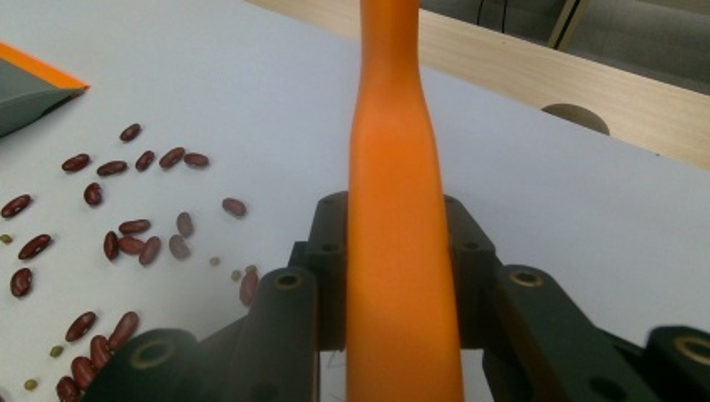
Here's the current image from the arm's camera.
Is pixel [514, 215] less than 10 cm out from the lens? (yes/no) no
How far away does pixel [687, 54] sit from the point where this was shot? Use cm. 132.8 cm
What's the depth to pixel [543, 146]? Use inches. 8.7 in
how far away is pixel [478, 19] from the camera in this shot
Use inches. 57.0 in
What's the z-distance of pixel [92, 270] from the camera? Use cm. 18.8 cm
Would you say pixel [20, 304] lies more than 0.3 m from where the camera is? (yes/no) no
